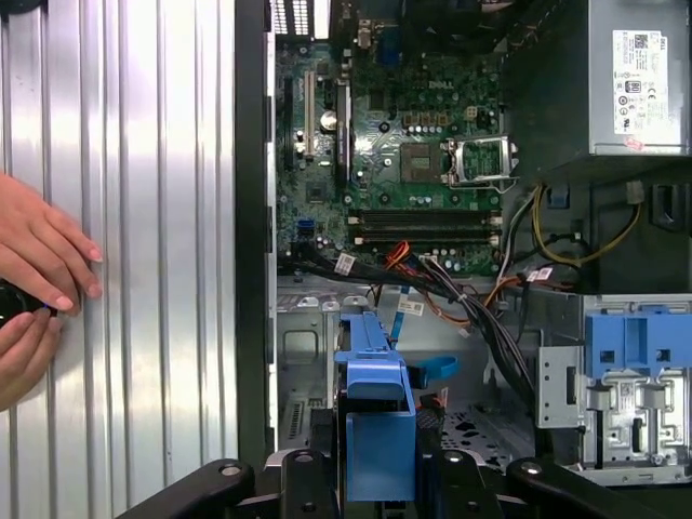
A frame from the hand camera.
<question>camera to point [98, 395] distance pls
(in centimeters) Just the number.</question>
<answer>45.5</answer>
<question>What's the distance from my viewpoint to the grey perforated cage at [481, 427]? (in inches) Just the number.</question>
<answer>16.6</answer>
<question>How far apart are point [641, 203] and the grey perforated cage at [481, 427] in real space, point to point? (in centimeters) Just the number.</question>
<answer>25.9</answer>
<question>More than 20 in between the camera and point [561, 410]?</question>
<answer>no</answer>
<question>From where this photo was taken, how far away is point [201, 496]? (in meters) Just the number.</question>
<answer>0.095</answer>
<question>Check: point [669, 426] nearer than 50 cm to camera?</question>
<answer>yes</answer>
